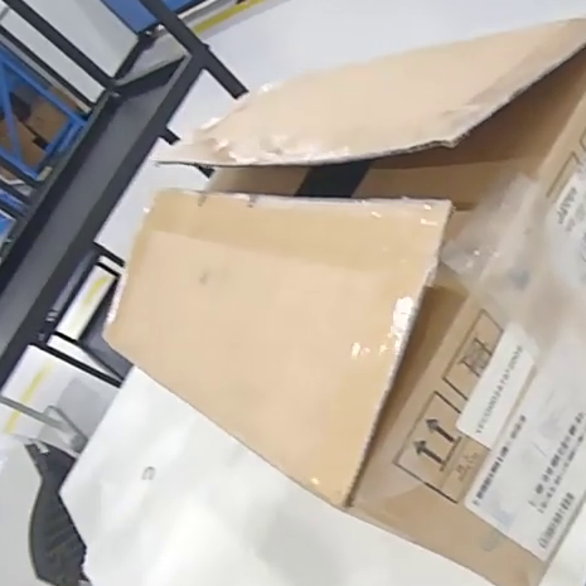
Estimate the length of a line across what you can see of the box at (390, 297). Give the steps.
True size ~ 21.7 cm
Edge pixels: (295, 477), (535, 27)
Apparent size = sqrt((535 - 295)**2 + (477 - 27)**2) = 510 px
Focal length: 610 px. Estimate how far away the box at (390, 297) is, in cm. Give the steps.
Depth = focal length * true size / apparent size = 610 * 21.7 / 510 = 26.0 cm
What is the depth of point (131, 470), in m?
0.679
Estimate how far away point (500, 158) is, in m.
0.252
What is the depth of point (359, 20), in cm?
230.1
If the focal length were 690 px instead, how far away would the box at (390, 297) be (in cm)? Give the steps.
Depth = focal length * true size / apparent size = 690 * 21.7 / 510 = 29.4 cm
